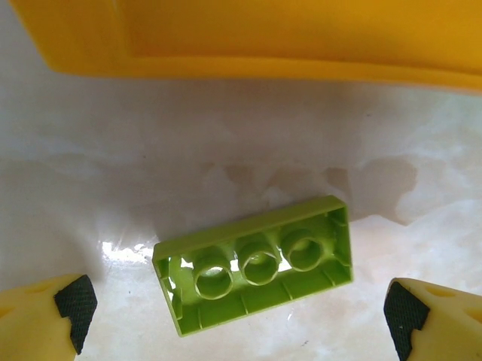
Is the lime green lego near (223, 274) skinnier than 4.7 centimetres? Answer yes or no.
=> Yes.
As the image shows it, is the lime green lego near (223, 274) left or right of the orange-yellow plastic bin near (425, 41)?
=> Left.
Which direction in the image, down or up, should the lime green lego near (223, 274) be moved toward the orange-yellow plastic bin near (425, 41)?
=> Up.
